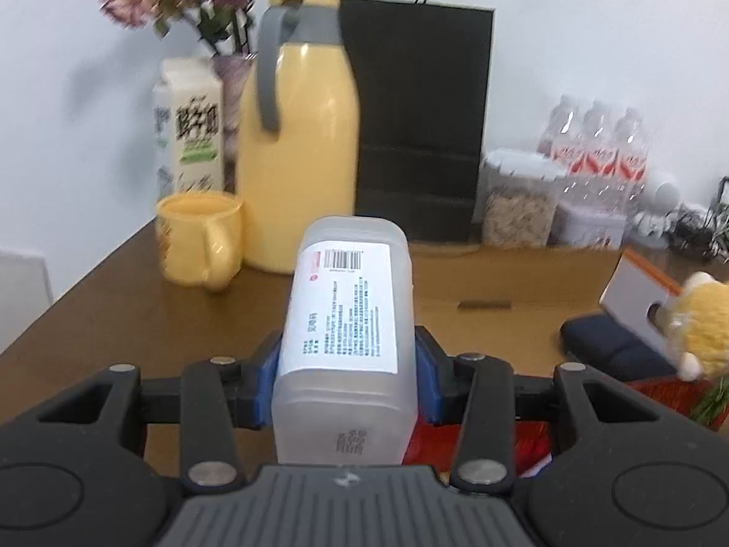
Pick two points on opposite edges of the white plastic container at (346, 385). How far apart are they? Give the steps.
Real size ≈ 3.7 cm
Edges: (282, 341), (414, 341)
Size in pixels = 414 − 282 = 132 px
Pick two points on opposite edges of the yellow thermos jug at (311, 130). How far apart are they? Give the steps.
Real size ≈ 13.2 cm
Edges: (239, 126), (358, 133)
Size in pixels = √((358 − 239)² + (133 − 126)²) = 119 px
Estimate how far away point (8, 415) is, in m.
0.25
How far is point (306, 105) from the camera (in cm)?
46.0
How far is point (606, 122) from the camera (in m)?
0.67
